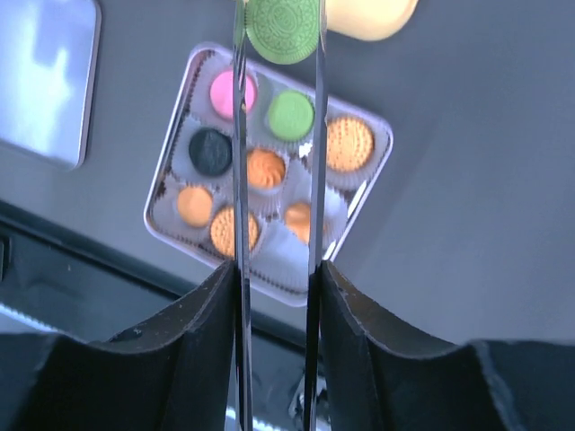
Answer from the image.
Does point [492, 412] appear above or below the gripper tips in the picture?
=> below
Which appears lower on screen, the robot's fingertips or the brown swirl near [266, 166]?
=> the robot's fingertips
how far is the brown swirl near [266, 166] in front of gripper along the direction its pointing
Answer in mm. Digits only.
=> 170
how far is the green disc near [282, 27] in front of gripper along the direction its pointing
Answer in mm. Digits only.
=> 74
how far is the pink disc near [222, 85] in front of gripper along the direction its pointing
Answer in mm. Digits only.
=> 226
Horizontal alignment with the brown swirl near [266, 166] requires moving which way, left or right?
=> left
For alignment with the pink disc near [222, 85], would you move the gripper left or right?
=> left
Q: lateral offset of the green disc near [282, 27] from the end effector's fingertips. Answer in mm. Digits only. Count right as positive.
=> 2
